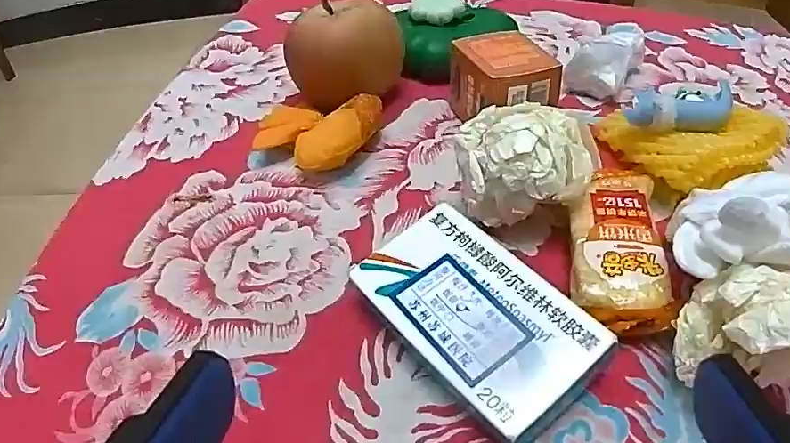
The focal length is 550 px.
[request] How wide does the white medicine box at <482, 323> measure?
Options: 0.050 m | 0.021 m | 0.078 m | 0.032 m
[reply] 0.050 m
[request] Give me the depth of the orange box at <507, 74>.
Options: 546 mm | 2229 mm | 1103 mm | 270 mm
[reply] 270 mm
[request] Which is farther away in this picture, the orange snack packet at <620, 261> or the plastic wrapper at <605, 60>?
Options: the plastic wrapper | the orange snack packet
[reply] the plastic wrapper
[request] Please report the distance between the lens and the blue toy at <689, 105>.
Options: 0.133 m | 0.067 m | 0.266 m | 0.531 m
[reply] 0.266 m
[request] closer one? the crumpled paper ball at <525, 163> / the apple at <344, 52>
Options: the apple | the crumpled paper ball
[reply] the crumpled paper ball
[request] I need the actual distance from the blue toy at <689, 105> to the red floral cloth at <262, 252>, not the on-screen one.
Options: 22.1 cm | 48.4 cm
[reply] 22.1 cm
